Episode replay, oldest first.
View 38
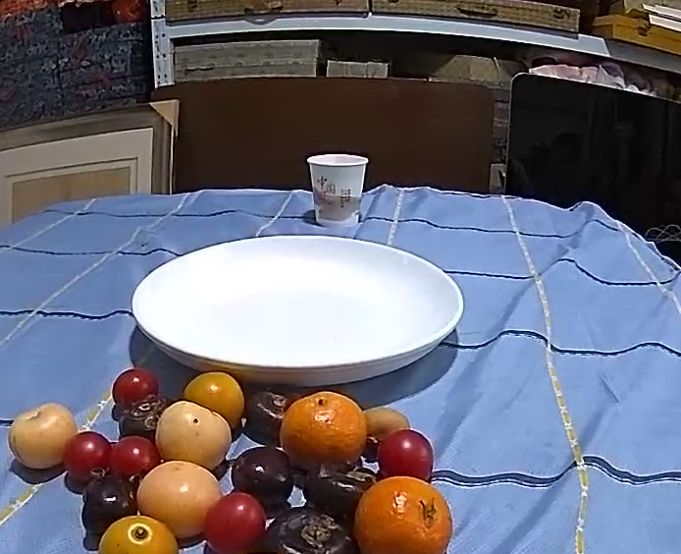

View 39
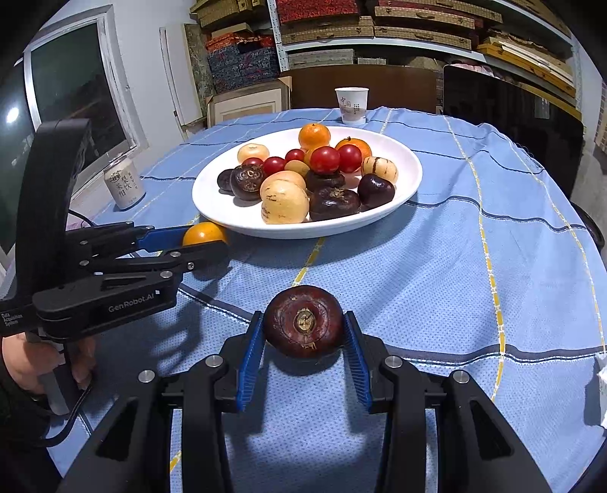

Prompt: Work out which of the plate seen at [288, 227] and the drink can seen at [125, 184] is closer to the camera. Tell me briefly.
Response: The plate, it seems.

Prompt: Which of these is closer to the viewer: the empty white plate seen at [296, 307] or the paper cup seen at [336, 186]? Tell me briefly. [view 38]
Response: It's the empty white plate.

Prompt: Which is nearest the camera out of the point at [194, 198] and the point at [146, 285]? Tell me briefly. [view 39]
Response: The point at [146, 285] is closest.

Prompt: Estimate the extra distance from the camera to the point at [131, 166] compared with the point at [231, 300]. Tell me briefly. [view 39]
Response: It's 14.1 cm farther away.

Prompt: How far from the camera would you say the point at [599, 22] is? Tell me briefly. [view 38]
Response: 142.5 cm or so.

